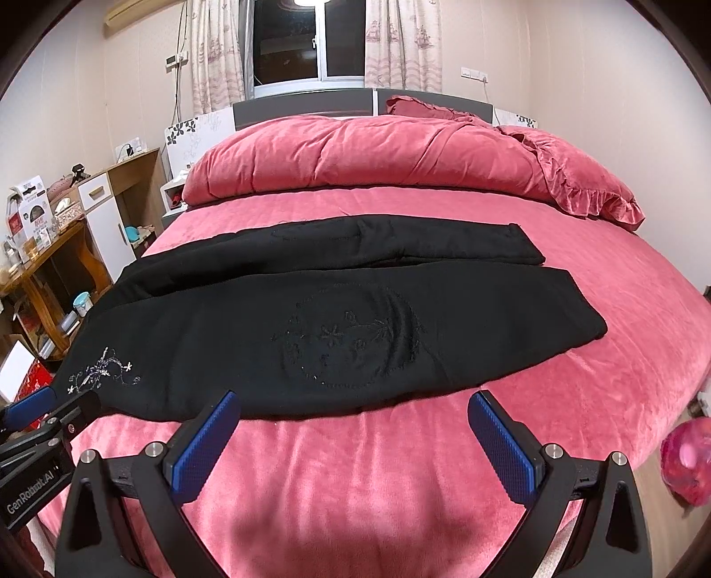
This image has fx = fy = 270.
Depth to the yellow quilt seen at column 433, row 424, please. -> I don't see the yellow quilt anywhere in the frame.
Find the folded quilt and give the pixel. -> column 365, row 155
